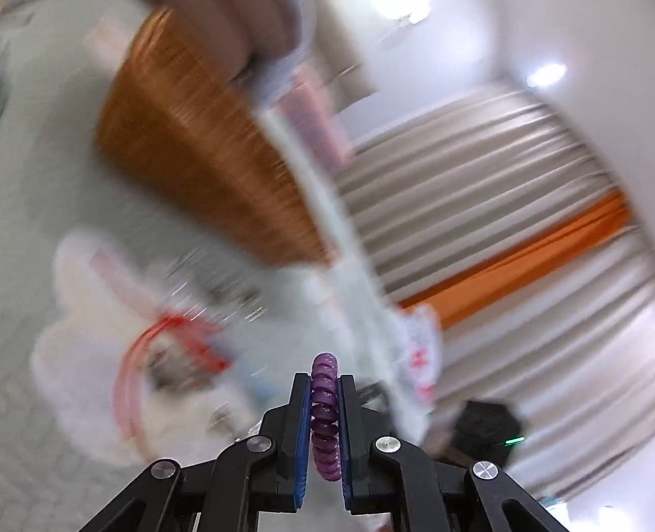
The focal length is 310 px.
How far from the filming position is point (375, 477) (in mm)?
64

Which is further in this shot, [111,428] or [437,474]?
[111,428]

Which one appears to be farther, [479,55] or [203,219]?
[479,55]

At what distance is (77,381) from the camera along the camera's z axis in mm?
86

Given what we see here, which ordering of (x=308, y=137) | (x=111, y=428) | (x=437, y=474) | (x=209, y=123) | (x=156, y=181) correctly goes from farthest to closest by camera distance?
(x=308, y=137)
(x=209, y=123)
(x=156, y=181)
(x=111, y=428)
(x=437, y=474)

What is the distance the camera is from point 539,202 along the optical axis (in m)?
1.71

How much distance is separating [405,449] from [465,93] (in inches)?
114.33

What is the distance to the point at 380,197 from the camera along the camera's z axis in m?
2.16

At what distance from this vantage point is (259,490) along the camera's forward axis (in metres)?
0.06

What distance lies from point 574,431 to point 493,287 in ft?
3.49

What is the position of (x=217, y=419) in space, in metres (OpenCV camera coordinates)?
(-0.061, 0.084, 0.151)

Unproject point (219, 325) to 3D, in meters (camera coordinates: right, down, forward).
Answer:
(-0.073, 0.039, 0.200)

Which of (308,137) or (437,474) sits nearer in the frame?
(437,474)

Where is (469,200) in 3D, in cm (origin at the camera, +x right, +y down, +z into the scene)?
(93.6, -45.4, 191.1)

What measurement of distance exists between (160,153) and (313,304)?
12.08 inches

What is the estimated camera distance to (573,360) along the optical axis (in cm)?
137.8

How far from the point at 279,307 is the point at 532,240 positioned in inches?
75.60

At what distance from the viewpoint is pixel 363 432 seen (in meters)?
0.08

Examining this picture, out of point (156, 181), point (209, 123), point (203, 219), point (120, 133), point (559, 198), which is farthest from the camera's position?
point (559, 198)

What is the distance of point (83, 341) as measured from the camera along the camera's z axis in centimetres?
9.8

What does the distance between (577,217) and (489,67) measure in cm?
151.9

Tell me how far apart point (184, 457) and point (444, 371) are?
1.83 metres

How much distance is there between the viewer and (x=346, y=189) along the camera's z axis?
7.534 feet
